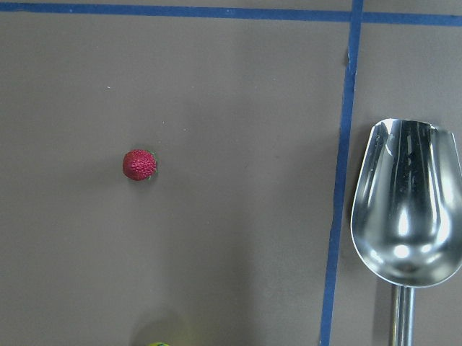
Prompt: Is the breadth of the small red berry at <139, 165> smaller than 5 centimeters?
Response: Yep.

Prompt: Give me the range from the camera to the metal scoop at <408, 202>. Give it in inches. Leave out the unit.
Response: 11.8

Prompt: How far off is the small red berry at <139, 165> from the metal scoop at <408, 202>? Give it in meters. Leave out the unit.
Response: 0.251

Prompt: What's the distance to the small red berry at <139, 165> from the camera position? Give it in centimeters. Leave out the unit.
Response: 32.2

